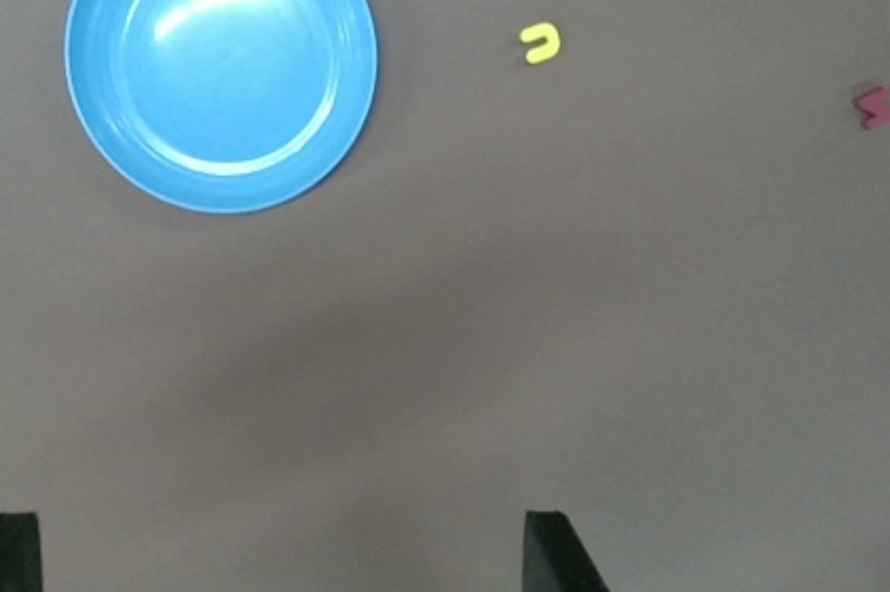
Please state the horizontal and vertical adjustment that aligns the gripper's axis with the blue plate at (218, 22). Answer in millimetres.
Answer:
Left: 67 millimetres, then up: 158 millimetres.
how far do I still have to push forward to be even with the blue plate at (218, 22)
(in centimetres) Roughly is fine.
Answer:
38 centimetres.
